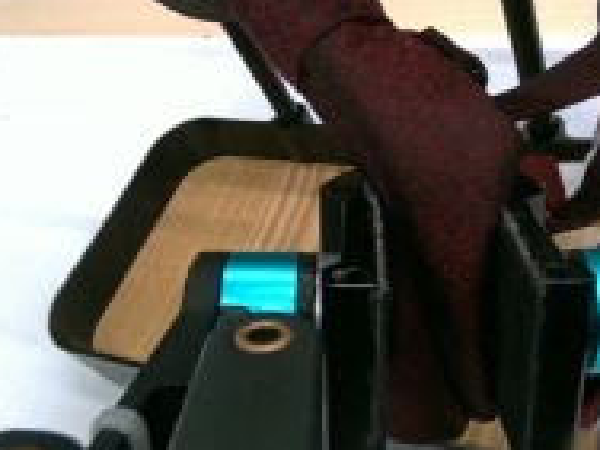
(1) Which of the spot at column 36, row 103 and the spot at column 355, row 49 is the camera farther from?
Solution: spot at column 36, row 103
(2) Quick check: how far is the spot at column 272, row 30 from the dark red woven necktie @ column 413, row 154, in cm?
Solution: 3
(3) Tell me the distance from the viewpoint to the spot at column 438, row 365. (Unit: cm)
Solution: 10
